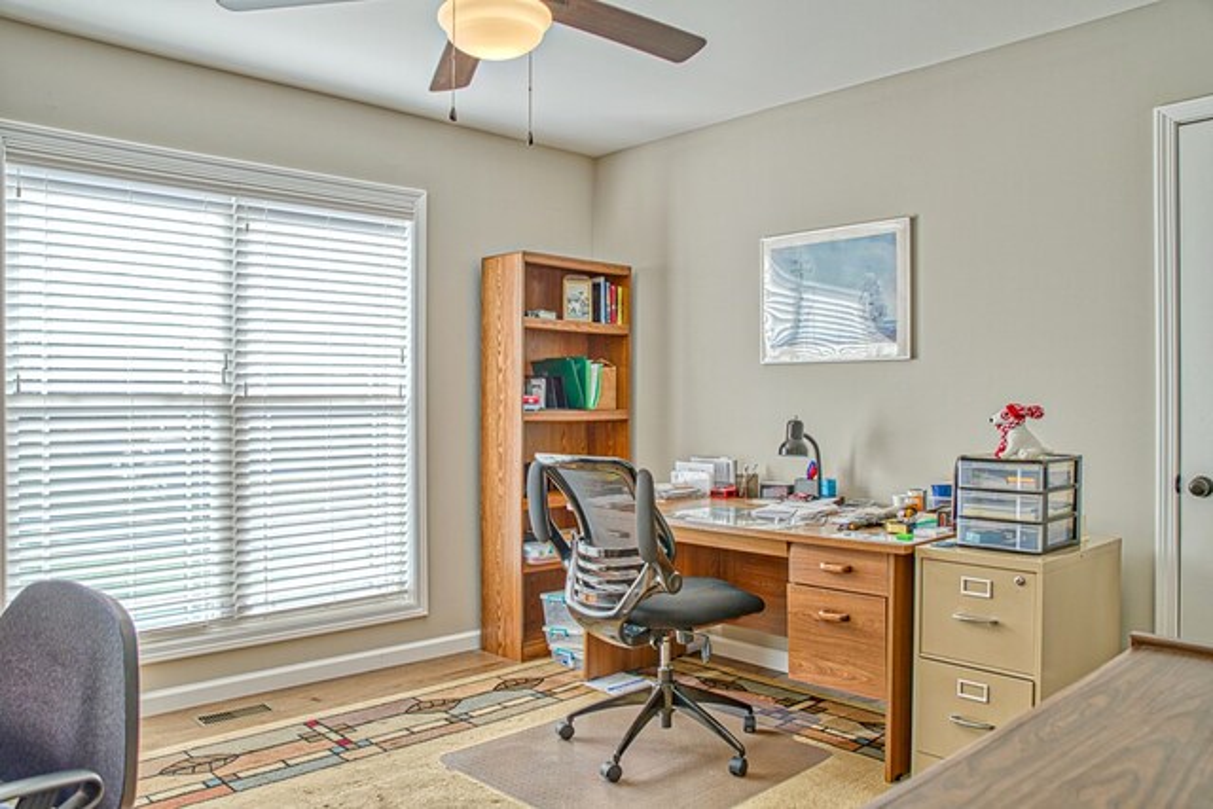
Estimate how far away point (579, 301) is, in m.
4.582
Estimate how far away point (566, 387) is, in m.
4.508
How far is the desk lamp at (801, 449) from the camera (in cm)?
385.9
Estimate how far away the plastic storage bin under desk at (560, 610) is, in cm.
422.7
